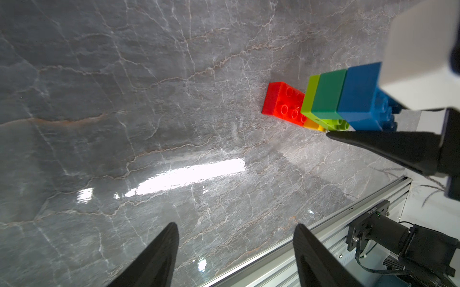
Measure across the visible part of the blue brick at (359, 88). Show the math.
Physical size ≈ 4.9 cm
Edge pixels: (354, 66), (369, 130)
Size in pixels = √((369 - 354)² + (130 - 66)²) = 66 px
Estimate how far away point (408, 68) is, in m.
0.067
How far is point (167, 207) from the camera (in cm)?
14.2
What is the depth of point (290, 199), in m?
0.231
